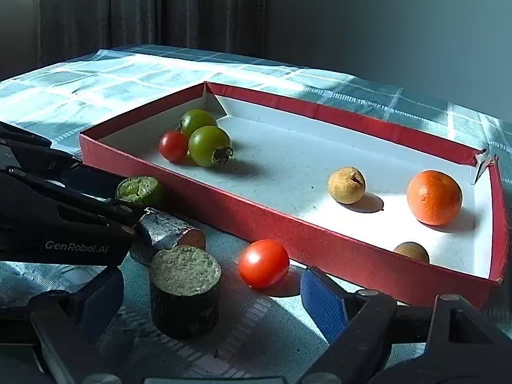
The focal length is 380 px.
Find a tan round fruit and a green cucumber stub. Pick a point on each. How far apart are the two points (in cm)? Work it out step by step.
Tan round fruit: pixel (345, 185), depth ≈ 25.7 cm
Green cucumber stub: pixel (142, 189), depth ≈ 23.6 cm
Gap in the image plane ≈ 14.0 cm
Depth gap = 25.7 - 23.6 = 2.1 cm
Distance = sqrt(gap in the image plane^2 + depth gap^2) = sqrt(14.0^2 + 2.1^2) = 14.2 cm
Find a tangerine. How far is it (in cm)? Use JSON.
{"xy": [434, 196], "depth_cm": 23.2}
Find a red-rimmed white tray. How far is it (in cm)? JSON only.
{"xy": [270, 192], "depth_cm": 28.4}
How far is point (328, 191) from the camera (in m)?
0.285
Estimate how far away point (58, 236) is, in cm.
13.7
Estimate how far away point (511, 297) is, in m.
0.175
